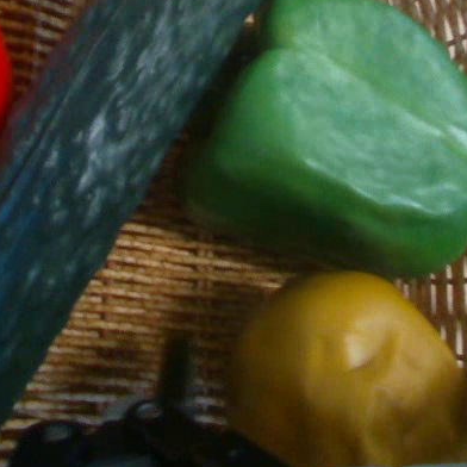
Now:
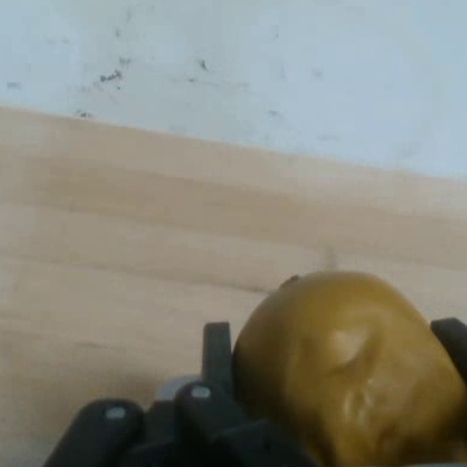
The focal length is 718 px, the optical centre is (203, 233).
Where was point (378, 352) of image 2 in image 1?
moved
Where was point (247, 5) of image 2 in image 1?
out of view
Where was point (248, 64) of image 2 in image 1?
out of view
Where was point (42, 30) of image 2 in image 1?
out of view
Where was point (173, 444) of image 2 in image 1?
moved
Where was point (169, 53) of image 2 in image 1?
out of view
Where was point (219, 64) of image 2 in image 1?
out of view
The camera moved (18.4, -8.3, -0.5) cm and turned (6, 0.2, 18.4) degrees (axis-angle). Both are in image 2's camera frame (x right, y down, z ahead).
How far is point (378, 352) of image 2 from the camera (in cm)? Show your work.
Same point in image 1: it moved, so can't triangulate
Depth by eye: about 14.9 cm
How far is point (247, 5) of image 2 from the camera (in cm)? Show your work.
Same point in image 1: out of view, so can't triangulate
Depth by eye: about 37.3 cm
